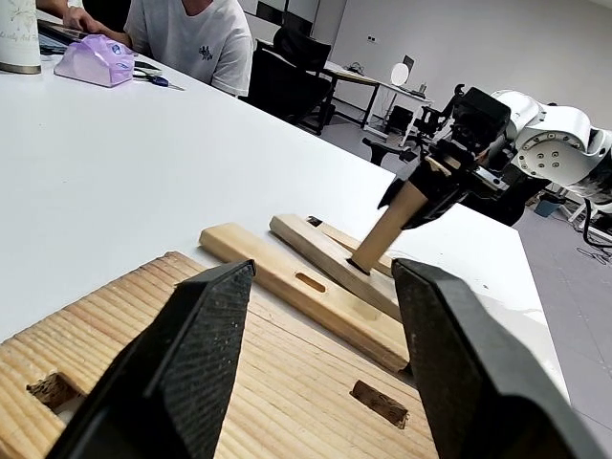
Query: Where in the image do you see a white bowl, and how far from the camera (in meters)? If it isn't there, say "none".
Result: none
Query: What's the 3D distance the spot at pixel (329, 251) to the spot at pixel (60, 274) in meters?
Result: About 0.222 m.
